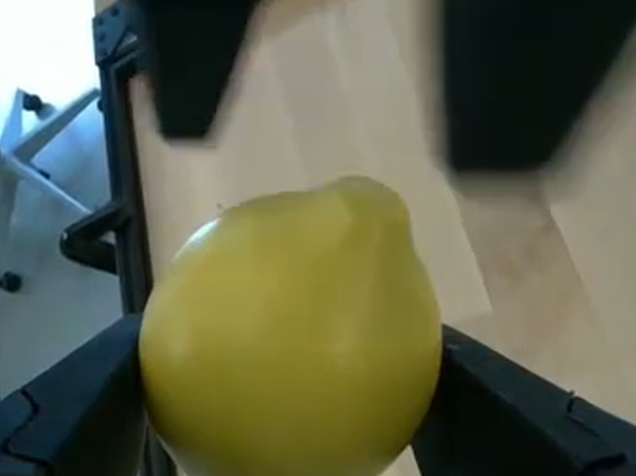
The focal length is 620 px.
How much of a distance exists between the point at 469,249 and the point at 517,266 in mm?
28

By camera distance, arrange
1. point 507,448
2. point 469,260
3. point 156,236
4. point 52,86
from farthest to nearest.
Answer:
point 52,86 → point 156,236 → point 469,260 → point 507,448

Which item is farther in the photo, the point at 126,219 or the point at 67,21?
the point at 67,21

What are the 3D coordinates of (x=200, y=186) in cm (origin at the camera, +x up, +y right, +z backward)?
(4.0, -9.2, -47.0)

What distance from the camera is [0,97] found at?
1.877 metres

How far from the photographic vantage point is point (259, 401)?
0.077 metres

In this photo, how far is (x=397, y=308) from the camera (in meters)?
0.080

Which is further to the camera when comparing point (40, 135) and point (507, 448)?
point (40, 135)

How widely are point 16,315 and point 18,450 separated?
1.837 meters

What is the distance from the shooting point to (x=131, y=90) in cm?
53.0

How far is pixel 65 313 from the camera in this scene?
1594 millimetres

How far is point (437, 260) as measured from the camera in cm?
38.3

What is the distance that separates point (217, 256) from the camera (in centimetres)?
8.2

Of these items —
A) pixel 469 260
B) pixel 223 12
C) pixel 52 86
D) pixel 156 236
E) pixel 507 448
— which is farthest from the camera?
pixel 52 86

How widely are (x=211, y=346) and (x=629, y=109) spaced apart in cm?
35.1

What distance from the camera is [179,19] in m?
0.100

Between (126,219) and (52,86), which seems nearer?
(126,219)

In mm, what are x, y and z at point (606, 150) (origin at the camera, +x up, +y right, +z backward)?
(48, 155, -364)

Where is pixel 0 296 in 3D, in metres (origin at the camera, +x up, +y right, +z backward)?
(-0.178, -0.949, -1.718)

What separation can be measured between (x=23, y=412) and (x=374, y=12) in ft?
1.417

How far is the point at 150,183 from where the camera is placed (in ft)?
1.617
